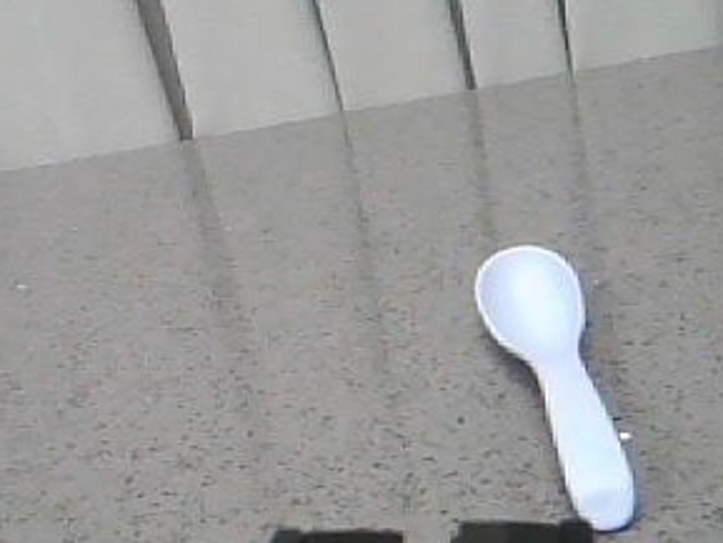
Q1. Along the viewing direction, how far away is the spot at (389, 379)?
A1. 42.5 centimetres

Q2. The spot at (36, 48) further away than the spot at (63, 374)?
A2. Yes

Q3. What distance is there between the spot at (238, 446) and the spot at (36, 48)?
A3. 43.9 centimetres

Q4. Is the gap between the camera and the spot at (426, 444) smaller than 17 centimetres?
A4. No

